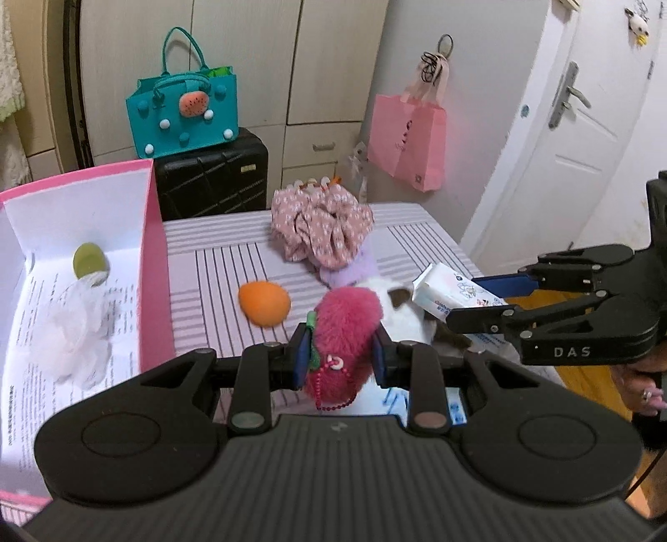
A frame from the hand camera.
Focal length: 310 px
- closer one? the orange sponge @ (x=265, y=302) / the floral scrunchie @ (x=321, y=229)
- The orange sponge.
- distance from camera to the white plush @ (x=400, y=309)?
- 23.1 centimetres.
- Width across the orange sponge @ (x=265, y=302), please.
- 4.7 centimetres.
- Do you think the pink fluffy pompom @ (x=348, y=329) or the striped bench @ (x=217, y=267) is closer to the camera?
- The pink fluffy pompom.
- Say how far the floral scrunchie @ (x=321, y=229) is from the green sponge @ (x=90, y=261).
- 24.4 centimetres.
